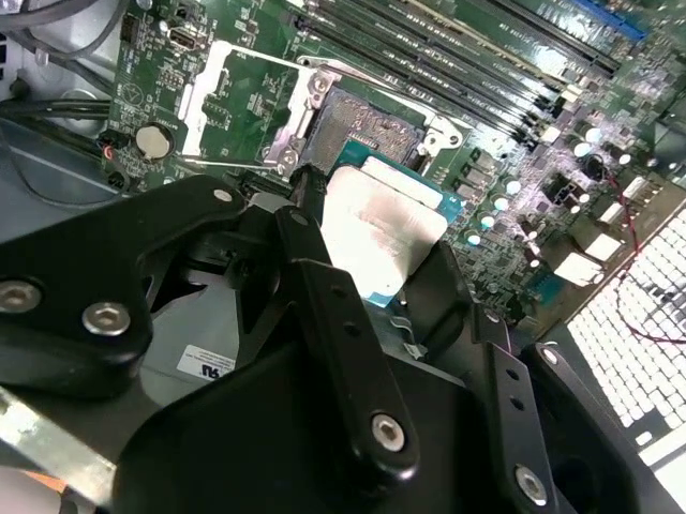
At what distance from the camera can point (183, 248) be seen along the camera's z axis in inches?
4.00

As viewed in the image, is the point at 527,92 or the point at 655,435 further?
the point at 527,92

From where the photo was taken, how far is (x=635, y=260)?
23.8 cm

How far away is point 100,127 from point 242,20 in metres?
0.12

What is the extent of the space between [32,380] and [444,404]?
7.0cm

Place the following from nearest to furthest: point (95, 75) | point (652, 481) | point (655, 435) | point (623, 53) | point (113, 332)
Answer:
point (113, 332) < point (652, 481) < point (655, 435) < point (623, 53) < point (95, 75)

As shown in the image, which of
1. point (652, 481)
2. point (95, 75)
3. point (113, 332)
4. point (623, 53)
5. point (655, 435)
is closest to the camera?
point (113, 332)

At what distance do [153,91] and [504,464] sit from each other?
0.838 ft

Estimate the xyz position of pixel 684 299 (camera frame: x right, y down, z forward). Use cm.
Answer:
(16.4, 2.2, 20.1)

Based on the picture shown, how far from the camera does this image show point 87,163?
11.00 inches

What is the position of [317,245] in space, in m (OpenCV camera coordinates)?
(-0.006, -0.002, 0.106)

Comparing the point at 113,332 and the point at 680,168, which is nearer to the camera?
the point at 113,332

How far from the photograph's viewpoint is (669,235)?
0.736ft

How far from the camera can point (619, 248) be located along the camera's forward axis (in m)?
0.25

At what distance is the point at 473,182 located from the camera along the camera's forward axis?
0.843 feet

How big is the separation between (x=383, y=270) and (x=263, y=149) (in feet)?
0.45

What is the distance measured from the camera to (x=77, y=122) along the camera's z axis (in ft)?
0.90

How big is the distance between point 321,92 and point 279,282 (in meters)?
0.16

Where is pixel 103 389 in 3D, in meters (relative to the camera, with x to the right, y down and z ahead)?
(-0.035, 0.020, 0.062)

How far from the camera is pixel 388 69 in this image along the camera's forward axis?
227 mm

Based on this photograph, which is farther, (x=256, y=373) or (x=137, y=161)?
(x=137, y=161)

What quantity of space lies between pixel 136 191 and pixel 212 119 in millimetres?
75

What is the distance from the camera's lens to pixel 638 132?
0.783 feet
